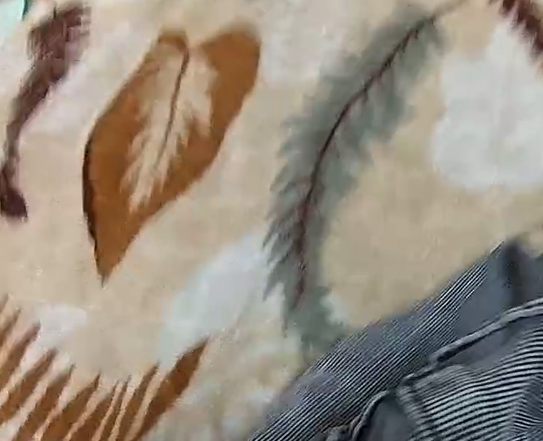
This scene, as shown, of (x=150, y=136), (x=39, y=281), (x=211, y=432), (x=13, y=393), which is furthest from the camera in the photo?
(x=150, y=136)

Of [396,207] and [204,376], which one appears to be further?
[396,207]

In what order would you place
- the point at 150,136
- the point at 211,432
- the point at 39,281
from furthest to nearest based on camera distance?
the point at 150,136 > the point at 39,281 > the point at 211,432

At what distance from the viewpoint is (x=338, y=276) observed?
22.7cm

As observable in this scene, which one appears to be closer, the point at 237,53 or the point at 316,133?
the point at 316,133

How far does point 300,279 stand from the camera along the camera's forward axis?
0.747ft

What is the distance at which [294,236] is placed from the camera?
0.788 feet

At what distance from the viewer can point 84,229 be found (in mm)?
267

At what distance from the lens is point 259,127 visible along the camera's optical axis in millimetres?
280

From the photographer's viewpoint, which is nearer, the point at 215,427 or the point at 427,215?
the point at 215,427

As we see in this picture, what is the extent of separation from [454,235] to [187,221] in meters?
0.129

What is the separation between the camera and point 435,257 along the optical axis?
0.225 metres

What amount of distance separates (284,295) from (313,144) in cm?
8.7

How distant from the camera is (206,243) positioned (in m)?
0.247

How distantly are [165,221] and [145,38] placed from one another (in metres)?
0.157

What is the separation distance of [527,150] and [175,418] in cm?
22.0

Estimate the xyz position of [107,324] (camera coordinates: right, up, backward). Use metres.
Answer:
(-0.080, -0.045, -0.236)

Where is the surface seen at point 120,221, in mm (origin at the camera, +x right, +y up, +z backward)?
(-79, 2, -264)

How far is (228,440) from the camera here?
194mm

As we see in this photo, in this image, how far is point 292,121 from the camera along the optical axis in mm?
279

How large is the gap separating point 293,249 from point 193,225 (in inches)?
2.09

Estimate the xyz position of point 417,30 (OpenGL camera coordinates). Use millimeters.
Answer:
(87, 127, -309)

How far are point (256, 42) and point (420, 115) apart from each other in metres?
0.118
